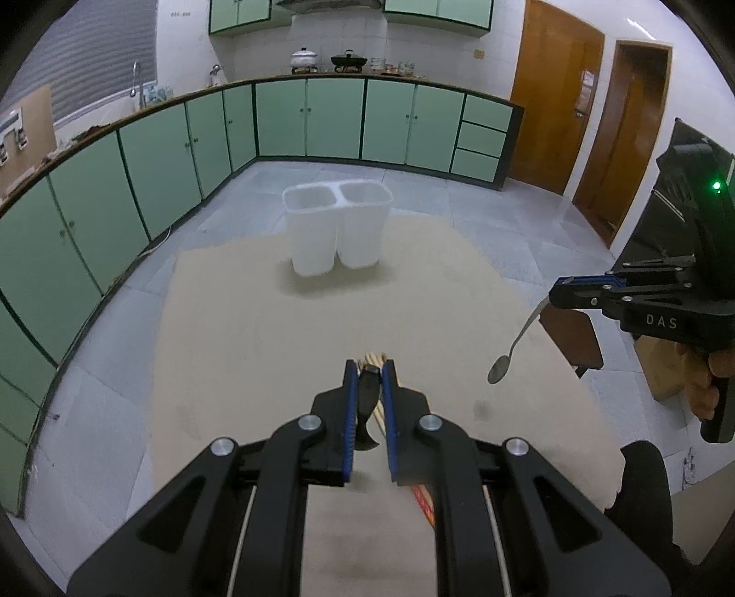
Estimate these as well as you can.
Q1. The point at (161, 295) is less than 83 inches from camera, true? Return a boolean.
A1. True

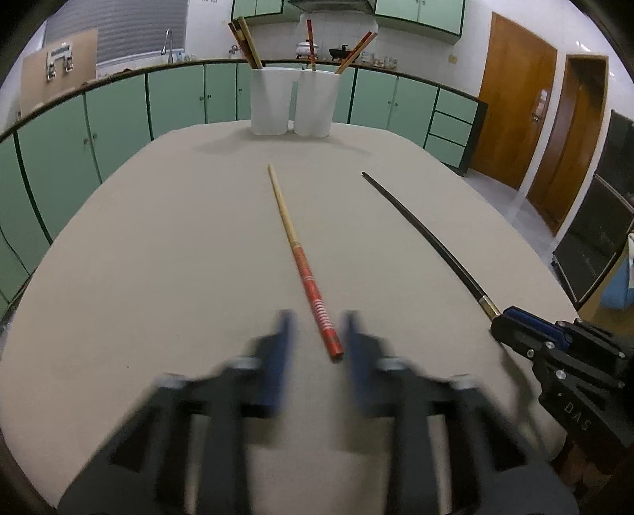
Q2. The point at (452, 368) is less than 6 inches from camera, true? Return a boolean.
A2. True

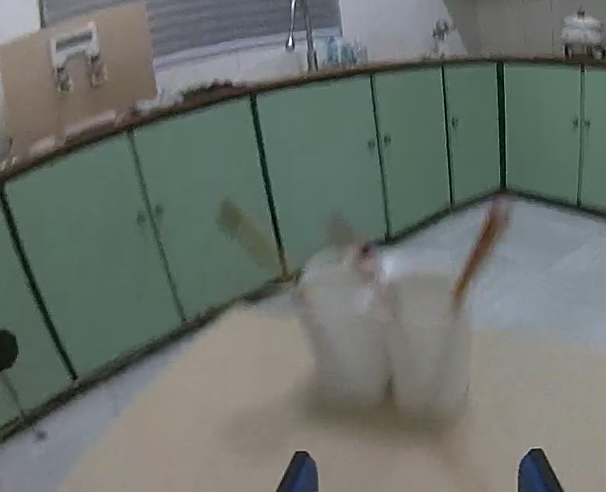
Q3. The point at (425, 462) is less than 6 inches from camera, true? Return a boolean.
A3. False

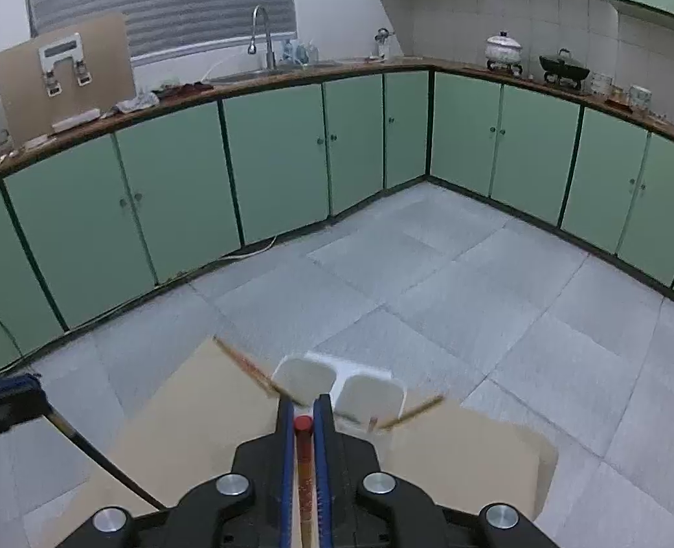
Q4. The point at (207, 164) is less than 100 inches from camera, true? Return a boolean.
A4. True

